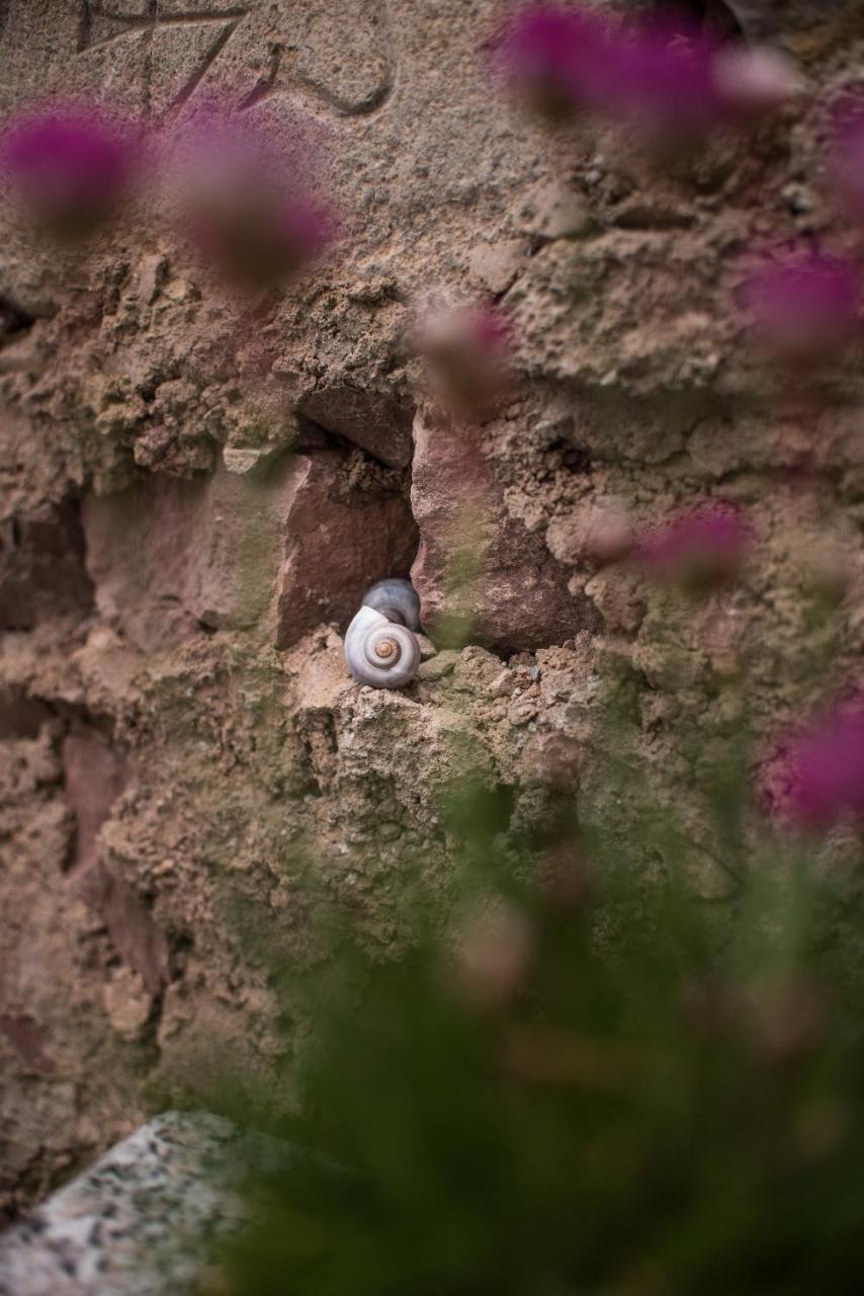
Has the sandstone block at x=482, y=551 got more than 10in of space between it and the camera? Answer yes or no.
yes
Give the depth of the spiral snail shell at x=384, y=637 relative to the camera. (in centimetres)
58cm or so.
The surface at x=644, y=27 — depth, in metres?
Approximately 0.51m.
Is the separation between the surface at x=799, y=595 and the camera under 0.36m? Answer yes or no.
no
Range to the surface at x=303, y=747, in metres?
About 0.61m.
